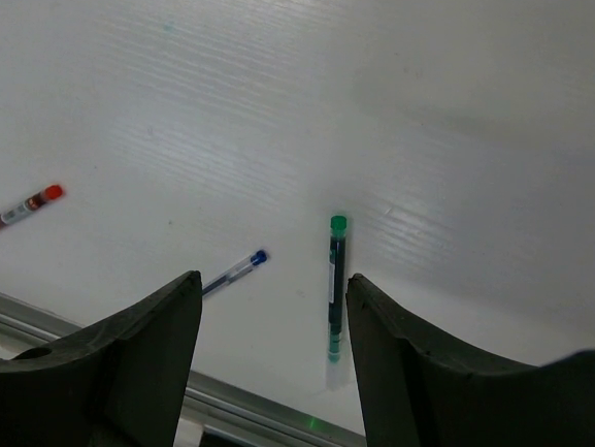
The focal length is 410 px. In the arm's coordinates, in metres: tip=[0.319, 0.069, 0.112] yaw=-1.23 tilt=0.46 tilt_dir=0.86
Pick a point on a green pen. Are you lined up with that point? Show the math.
Green pen: pixel (334, 284)
Where the gripper would land: (319, 186)
Offset right in the picture ≈ 0.012 m
Offset up in the picture ≈ -0.065 m
Picture right, in the arm's axes = (cos(yaw), sin(yaw)) = (cos(-1.23), sin(-1.23)) = (0.334, -0.942)
Picture up, in the arm's axes = (-sin(yaw), cos(yaw)) = (0.942, 0.334)
Move = offset right * picture right + offset up * picture up = 0.012 * (0.334, -0.942) + (-0.065) * (0.942, 0.334) = (-0.057, -0.033) m
Goal = tip + move = (0.319, 0.069) + (-0.057, -0.033) = (0.262, 0.036) m
Distance to move = sqrt((-0.057)^2 + (-0.033)^2) = 0.066 m
Lined up (within 0.02 m)? 0.066 >= 0.02, so no
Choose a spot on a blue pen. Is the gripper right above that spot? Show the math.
Blue pen: pixel (233, 275)
Where the gripper would land: (319, 186)
Offset right in the picture ≈ -0.058 m
Offset up in the picture ≈ -0.071 m
Picture right, in the arm's axes = (cos(yaw), sin(yaw)) = (cos(-1.23), sin(-1.23)) = (0.334, -0.942)
Picture up, in the arm's axes = (-sin(yaw), cos(yaw)) = (0.942, 0.334)
Move = offset right * picture right + offset up * picture up = -0.058 * (0.334, -0.942) + (-0.071) * (0.942, 0.334) = (-0.086, 0.031) m
Goal = tip + move = (0.319, 0.069) + (-0.086, 0.031) = (0.233, 0.100) m
Distance to move = sqrt((-0.086)^2 + 0.031^2) = 0.091 m
Lined up (within 0.02 m)? 0.091 >= 0.02, so no
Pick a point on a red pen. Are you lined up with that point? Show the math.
Red pen: pixel (13, 213)
Where the gripper would land: (319, 186)
Offset right in the picture ≈ -0.225 m
Offset up in the picture ≈ -0.038 m
Picture right, in the arm's axes = (cos(yaw), sin(yaw)) = (cos(-1.23), sin(-1.23)) = (0.334, -0.942)
Picture up, in the arm's axes = (-sin(yaw), cos(yaw)) = (0.942, 0.334)
Move = offset right * picture right + offset up * picture up = -0.225 * (0.334, -0.942) + (-0.038) * (0.942, 0.334) = (-0.111, 0.199) m
Goal = tip + move = (0.319, 0.069) + (-0.111, 0.199) = (0.208, 0.268) m
Distance to move = sqrt((-0.111)^2 + 0.199^2) = 0.228 m
Lined up (within 0.02 m)? 0.228 >= 0.02, so no
